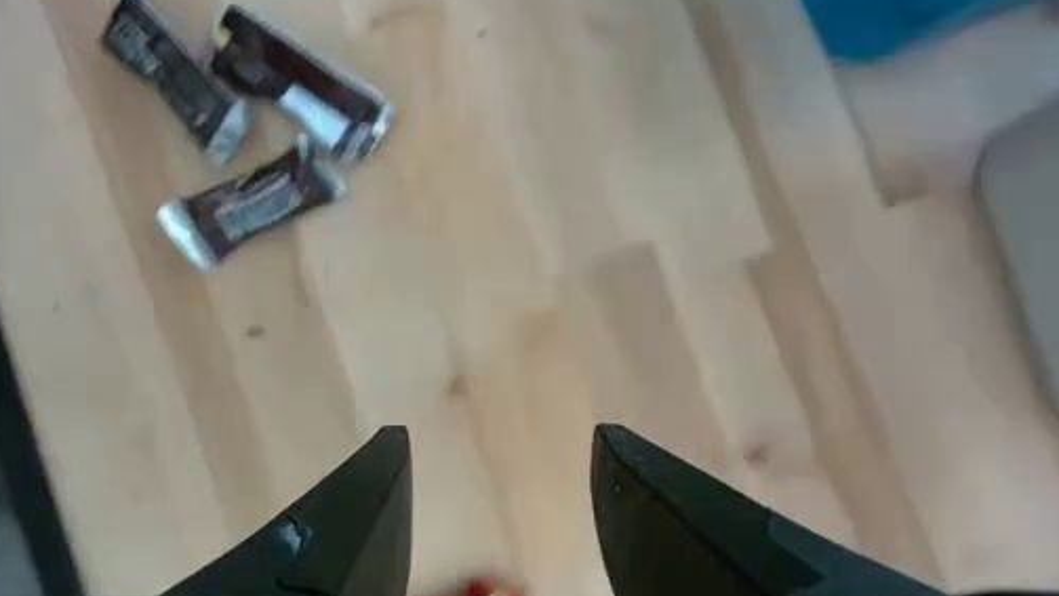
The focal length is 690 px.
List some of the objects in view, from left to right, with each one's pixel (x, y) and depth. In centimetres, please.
- dark brown chocolate bar: [207, 226]; 27.8 cm
- dark brown chocolate bar: [346, 114]; 27.4 cm

